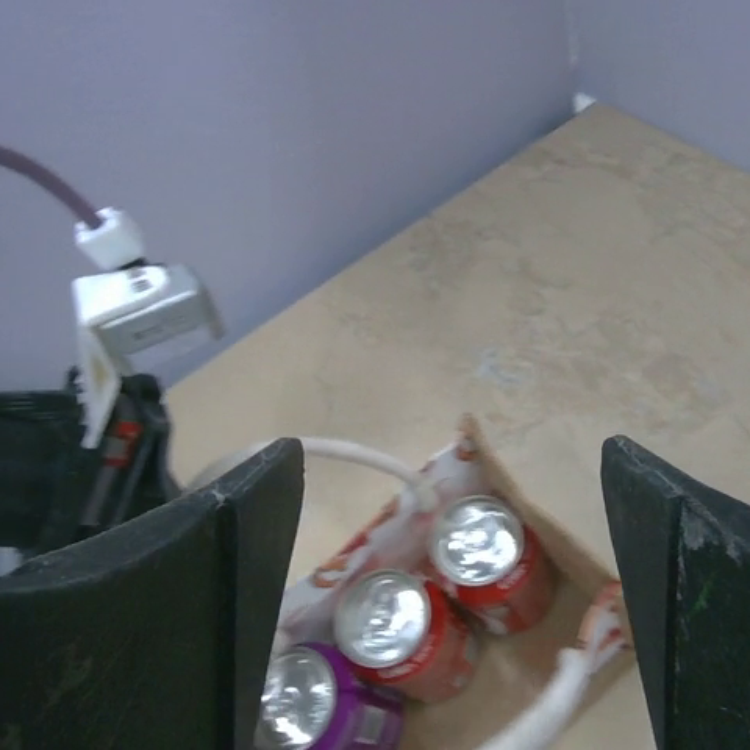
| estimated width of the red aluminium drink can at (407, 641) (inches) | 2.3 |
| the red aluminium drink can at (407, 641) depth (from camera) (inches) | 13.2 |
